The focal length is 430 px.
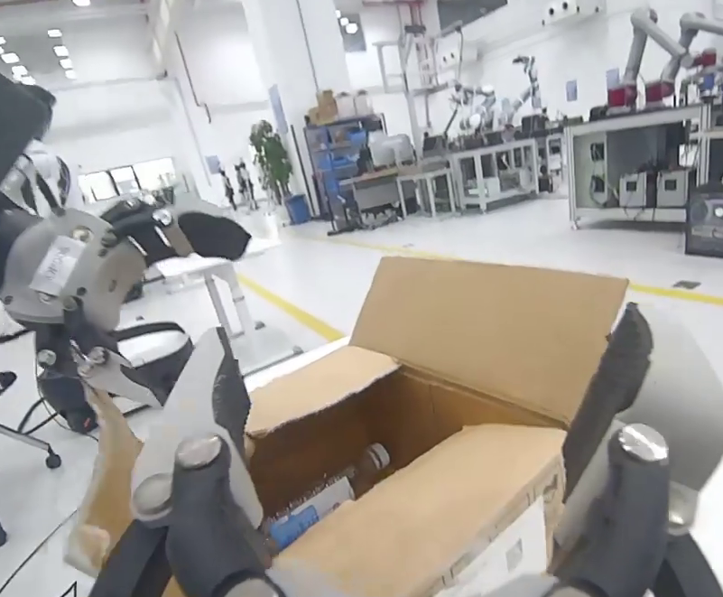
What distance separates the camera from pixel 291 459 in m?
0.47

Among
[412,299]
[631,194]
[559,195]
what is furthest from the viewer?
[559,195]

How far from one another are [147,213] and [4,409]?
2937 millimetres

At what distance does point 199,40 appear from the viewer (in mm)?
6927

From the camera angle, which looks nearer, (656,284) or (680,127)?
(656,284)

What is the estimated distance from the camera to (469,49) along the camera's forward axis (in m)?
6.79

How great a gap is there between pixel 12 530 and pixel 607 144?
4212 millimetres

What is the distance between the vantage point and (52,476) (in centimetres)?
185.2

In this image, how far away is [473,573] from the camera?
240mm

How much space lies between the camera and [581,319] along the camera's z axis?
0.32 metres

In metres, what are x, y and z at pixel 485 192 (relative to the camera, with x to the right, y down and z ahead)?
(1.470, -1.281, 5.280)

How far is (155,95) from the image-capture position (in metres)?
7.23

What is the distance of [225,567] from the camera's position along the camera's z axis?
6.7 cm

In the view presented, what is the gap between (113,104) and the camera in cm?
696.1

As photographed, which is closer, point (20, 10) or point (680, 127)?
point (680, 127)

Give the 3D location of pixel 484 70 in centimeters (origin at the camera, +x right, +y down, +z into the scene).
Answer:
(185.1, -352.8, 669.6)

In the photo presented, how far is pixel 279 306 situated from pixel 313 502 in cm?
296.7

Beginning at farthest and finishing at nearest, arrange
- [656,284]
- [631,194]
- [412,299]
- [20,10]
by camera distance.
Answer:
[20,10], [631,194], [656,284], [412,299]

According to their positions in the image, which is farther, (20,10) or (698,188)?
(20,10)

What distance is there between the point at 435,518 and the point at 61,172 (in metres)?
2.15

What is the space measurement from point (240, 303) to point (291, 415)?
205.0cm

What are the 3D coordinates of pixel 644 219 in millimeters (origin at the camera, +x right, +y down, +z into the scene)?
(2125, -609, 3066)

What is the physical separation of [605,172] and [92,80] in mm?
7159
